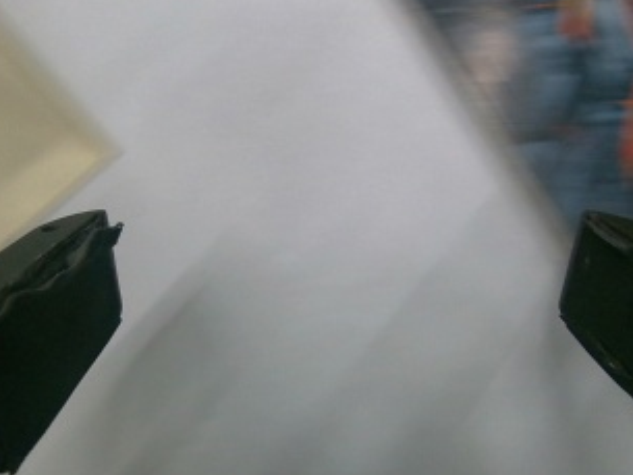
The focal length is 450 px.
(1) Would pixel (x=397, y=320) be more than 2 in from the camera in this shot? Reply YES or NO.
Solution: YES
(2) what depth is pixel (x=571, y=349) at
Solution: 0.105 m
